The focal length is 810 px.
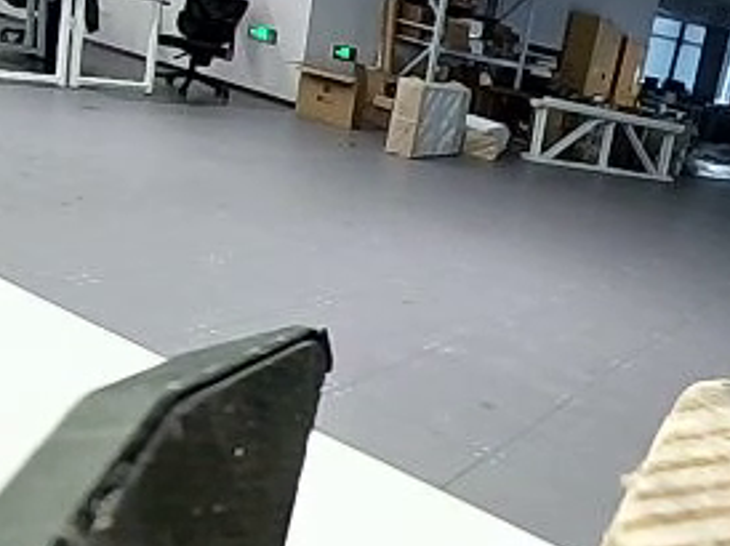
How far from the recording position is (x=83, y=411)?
0.078m

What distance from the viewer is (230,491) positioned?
0.081m

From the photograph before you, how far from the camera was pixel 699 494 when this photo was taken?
0.245 ft

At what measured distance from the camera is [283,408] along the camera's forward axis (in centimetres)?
9.2

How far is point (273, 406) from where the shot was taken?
0.090 m

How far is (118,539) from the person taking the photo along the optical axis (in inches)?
2.59

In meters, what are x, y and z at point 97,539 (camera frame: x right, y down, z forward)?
(-0.019, 0.019, 0.064)

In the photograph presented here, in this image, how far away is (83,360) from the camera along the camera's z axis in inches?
23.61

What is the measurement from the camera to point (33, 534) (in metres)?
0.064

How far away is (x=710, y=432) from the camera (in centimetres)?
8.2
